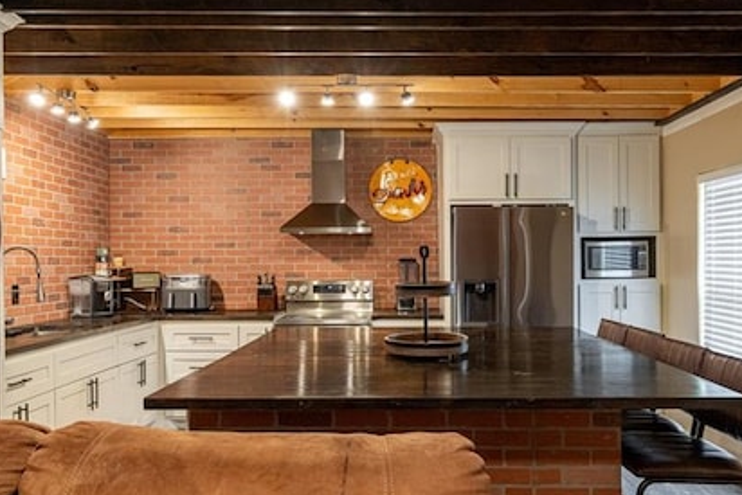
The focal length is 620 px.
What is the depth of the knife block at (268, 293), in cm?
535.2
